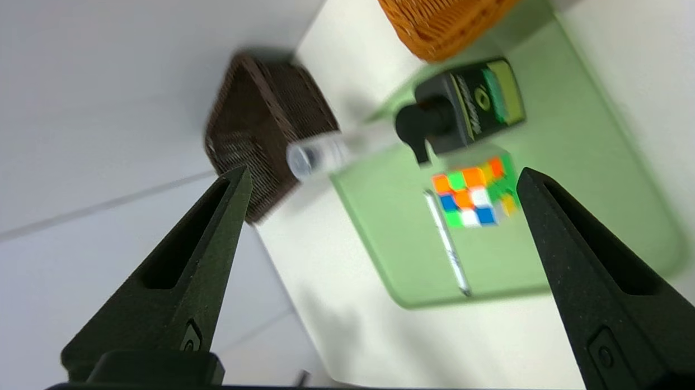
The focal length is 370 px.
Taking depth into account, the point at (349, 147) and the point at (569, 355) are 31.4 centimetres apart.
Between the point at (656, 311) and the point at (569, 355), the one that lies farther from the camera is the point at (569, 355).
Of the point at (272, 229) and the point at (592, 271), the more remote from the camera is the point at (272, 229).
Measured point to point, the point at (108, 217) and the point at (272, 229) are 34.5 centimetres apart.
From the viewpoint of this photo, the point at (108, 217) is 77.7 centimetres away.
